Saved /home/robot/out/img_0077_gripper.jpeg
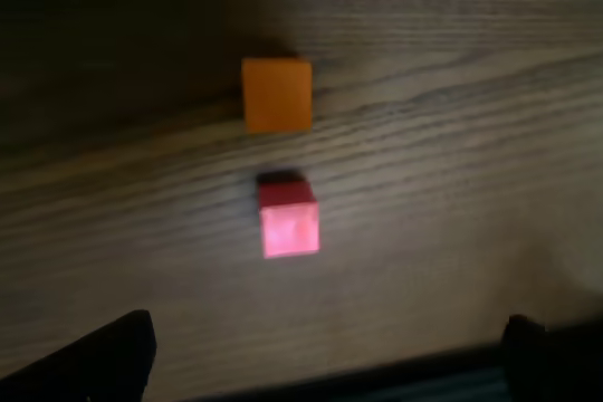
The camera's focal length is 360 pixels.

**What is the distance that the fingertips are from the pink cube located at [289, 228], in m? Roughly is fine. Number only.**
0.07

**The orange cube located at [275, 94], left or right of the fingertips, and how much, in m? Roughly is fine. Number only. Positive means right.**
-0.02

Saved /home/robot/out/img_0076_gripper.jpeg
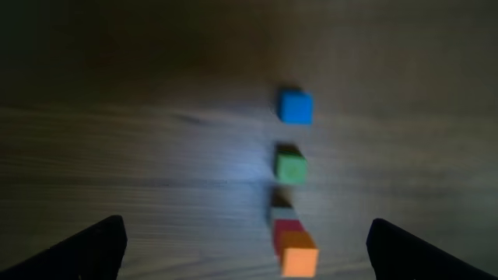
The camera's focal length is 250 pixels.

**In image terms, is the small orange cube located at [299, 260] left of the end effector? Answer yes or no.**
No

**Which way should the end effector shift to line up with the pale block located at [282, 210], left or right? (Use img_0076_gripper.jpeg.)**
right

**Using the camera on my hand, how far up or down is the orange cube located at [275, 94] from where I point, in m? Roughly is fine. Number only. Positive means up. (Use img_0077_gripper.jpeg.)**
0.05

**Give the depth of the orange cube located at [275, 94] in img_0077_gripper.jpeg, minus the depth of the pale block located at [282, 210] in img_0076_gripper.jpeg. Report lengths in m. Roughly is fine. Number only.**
-0.13

